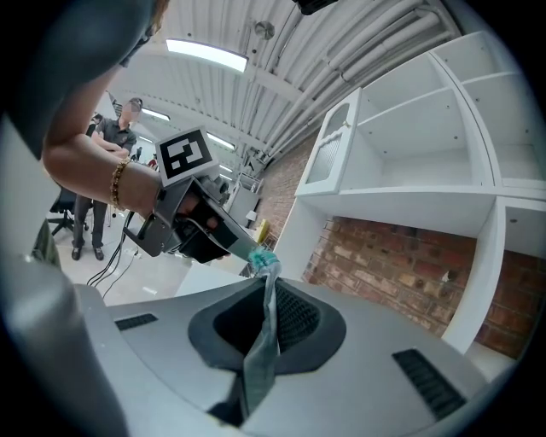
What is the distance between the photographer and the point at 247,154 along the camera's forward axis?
12.481ft

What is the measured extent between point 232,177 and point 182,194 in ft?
15.43

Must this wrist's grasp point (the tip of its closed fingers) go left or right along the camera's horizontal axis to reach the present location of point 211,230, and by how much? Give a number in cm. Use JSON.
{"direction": "left", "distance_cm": 6.3}

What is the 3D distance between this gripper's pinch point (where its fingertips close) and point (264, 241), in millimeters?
1337

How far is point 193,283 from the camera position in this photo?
0.41 meters

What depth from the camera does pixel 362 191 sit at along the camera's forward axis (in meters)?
0.31

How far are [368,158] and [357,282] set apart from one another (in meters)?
0.55

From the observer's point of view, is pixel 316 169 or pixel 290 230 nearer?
pixel 316 169

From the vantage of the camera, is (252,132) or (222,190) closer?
(222,190)

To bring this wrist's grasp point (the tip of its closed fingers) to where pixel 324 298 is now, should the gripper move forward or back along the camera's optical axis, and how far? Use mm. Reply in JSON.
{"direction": "back", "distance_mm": 40}

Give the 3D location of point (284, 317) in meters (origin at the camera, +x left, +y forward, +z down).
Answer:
(-0.009, 0.080, 0.074)

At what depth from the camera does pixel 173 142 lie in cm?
11.1

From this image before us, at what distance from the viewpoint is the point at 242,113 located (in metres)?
2.35

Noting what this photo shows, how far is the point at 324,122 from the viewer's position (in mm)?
678

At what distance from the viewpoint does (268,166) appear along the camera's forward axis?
3.86m

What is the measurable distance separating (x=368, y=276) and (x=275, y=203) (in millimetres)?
1614

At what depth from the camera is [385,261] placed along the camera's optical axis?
0.41 meters

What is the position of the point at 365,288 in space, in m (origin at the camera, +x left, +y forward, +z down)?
(-0.397, 0.438, 0.310)

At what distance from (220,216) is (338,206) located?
1.676 feet

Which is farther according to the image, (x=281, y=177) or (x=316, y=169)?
(x=281, y=177)

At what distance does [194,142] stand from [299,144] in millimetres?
2296

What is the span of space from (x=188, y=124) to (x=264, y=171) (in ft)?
9.29

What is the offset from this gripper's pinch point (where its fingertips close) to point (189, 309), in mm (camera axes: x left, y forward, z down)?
(34, -58, -7)

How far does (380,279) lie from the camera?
1.302ft

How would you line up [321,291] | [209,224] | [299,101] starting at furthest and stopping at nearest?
[299,101] → [209,224] → [321,291]

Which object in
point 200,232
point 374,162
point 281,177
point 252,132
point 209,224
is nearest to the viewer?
point 209,224

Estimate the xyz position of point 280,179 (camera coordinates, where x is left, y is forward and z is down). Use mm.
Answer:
(-134, 2205, -632)
